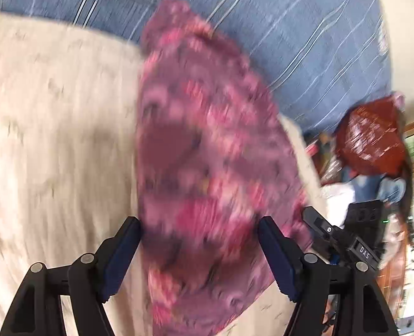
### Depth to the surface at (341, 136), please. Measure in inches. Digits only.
16.6

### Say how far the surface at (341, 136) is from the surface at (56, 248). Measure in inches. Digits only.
23.0

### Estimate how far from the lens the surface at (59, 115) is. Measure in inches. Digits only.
4.3

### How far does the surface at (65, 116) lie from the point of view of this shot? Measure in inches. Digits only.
4.4

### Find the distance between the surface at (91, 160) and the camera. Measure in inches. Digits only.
4.7

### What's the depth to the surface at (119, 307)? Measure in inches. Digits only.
3.9

